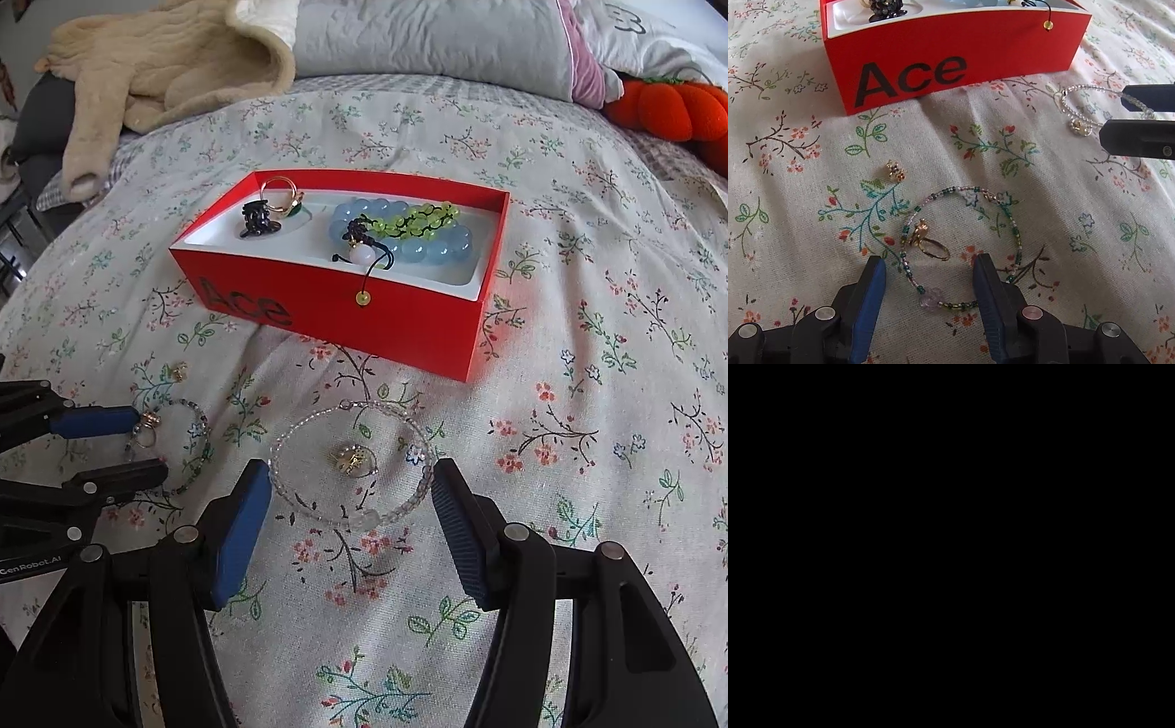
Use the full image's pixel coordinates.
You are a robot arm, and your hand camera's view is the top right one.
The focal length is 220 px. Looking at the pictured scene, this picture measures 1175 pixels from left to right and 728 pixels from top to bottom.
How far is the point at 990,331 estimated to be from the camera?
0.077m

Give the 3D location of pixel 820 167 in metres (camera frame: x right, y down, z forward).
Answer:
(-0.072, -0.008, 0.134)

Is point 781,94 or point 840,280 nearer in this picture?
point 840,280

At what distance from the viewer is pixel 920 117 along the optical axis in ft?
0.525

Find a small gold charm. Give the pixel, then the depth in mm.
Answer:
[896,171], 137 mm

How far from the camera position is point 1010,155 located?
0.148 metres

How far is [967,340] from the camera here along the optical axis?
0.334 ft

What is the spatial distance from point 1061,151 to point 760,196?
0.178m

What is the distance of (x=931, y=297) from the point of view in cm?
11.1

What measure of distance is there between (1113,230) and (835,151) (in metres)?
0.161

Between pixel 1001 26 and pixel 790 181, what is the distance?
0.149m

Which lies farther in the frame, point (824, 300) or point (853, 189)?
point (853, 189)

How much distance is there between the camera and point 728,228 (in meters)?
0.108

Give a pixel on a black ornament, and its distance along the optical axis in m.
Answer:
(886, 6), 0.133 m

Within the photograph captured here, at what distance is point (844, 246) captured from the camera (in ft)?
0.385

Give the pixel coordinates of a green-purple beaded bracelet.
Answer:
(1016, 231)

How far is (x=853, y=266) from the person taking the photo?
0.113 meters

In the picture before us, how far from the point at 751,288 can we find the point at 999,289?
11.9cm

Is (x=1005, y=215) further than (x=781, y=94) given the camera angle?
No

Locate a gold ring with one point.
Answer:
(929,242)

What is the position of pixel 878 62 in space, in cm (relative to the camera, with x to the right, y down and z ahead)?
(-3.8, -6.5, 13.0)
